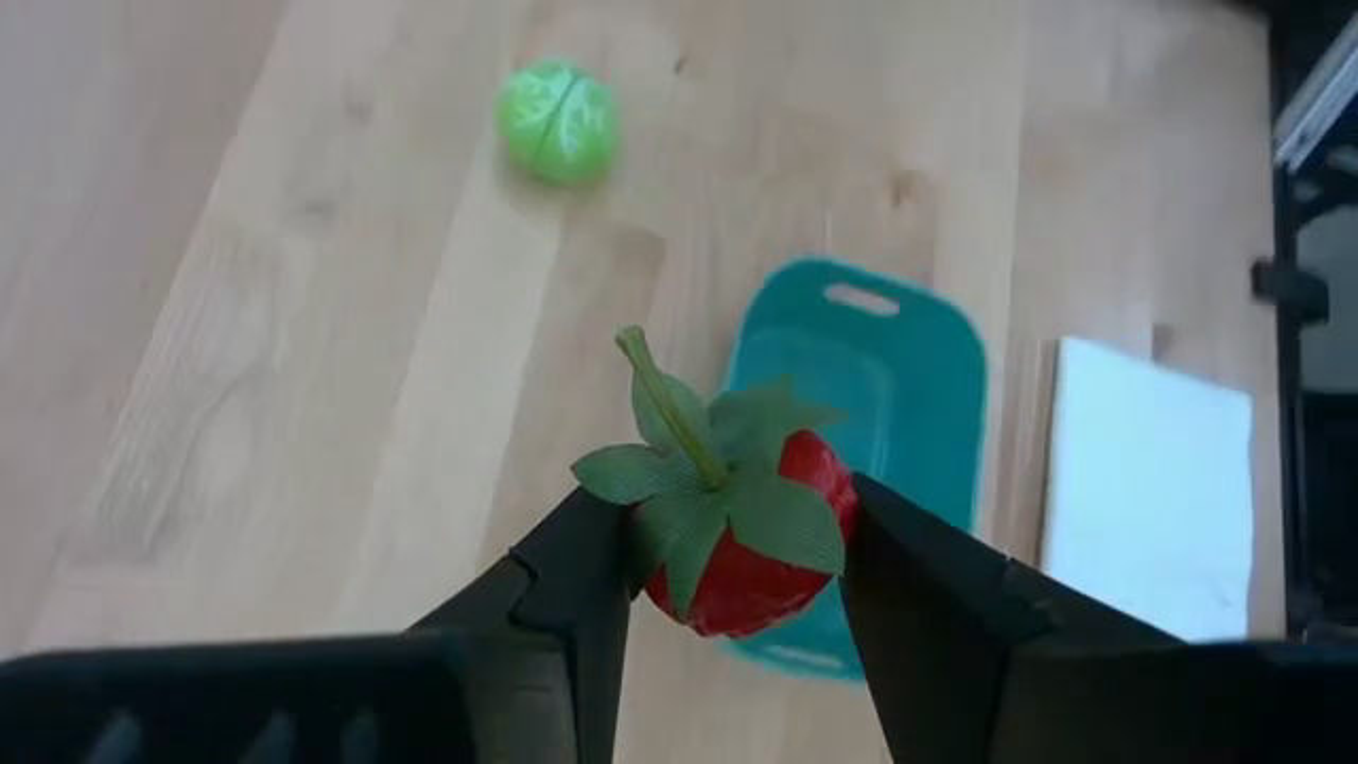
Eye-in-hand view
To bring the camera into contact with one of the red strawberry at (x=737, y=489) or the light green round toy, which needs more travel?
The light green round toy.

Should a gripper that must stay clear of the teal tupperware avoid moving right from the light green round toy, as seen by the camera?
Yes.

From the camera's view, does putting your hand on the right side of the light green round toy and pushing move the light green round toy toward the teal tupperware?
No.

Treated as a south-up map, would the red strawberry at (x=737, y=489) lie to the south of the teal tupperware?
No.

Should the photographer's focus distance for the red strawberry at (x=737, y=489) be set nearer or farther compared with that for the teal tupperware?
Nearer.

